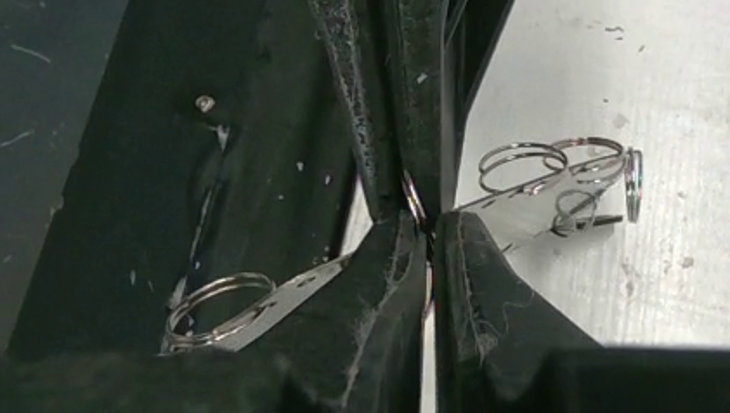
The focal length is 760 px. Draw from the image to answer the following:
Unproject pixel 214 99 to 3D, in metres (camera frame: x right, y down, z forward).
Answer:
(-0.072, -0.053, 0.373)

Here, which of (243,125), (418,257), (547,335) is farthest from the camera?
(243,125)

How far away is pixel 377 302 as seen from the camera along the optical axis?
0.320 feet

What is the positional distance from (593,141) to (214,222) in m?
0.179

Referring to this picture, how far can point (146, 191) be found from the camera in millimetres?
367

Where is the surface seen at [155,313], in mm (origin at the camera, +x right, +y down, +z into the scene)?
(-92, 46, 351)

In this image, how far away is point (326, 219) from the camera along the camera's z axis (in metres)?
0.350

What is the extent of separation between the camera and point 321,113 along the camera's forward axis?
1.193 ft

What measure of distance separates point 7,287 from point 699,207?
1.037 ft

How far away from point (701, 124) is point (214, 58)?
237mm

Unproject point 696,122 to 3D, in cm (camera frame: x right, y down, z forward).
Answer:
(15.4, -3.9, 33.4)

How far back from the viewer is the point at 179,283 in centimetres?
35.3

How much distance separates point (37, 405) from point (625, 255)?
0.317m

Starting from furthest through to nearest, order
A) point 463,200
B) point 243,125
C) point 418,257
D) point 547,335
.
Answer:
point 243,125 → point 463,200 → point 418,257 → point 547,335

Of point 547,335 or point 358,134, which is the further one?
point 358,134

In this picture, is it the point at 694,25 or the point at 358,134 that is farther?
the point at 694,25

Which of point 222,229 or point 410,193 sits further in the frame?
point 222,229

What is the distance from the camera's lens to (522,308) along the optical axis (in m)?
0.093

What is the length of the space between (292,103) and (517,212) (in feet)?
0.395

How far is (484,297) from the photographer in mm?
97

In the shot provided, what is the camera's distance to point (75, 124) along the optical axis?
38.2 cm

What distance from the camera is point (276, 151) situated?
14.25 inches

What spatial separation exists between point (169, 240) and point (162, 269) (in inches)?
0.54
